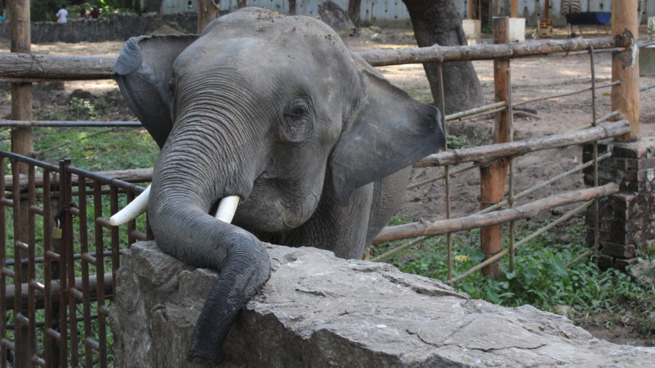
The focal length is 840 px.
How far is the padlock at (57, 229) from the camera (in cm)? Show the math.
Edge pixels: (58, 217), (56, 239)
Real size ≈ 8.3 cm
Size in the image = √((58 - 56)² + (239 - 217)²) = 22 px
Distance from the camera = focal length · real size / size in the image = 840 · 8.3 / 22 = 316.9 cm
